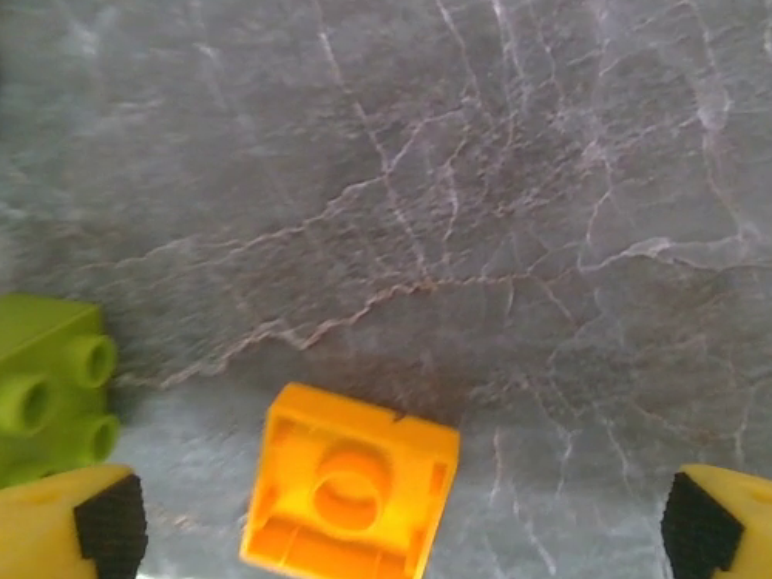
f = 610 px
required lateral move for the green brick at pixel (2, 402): Left.
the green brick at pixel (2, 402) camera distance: 9 cm.
